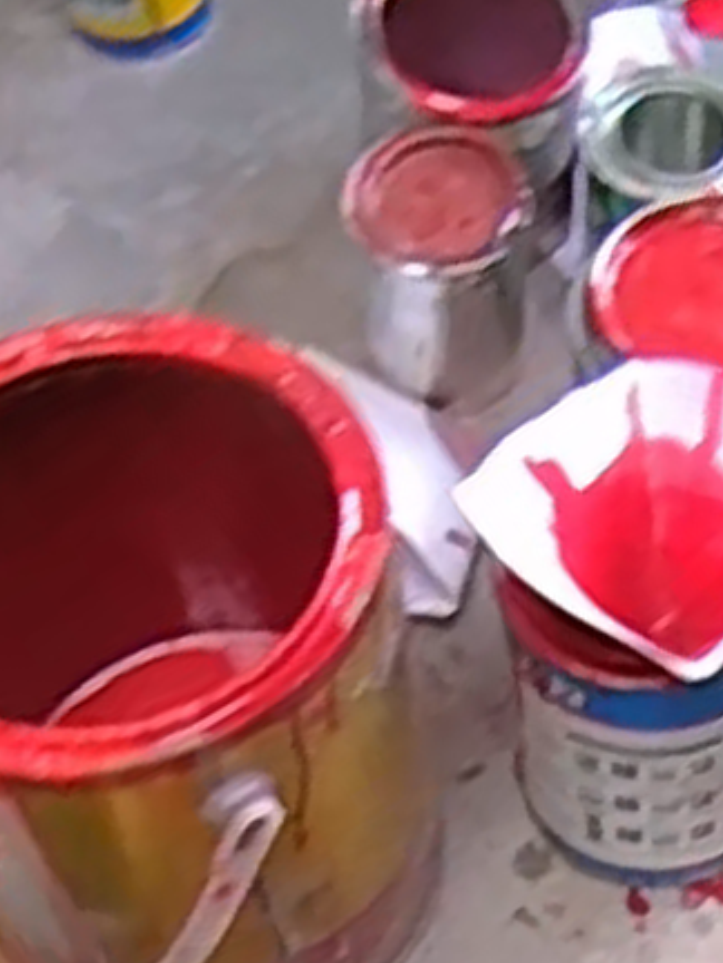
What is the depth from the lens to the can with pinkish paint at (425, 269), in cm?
75.4
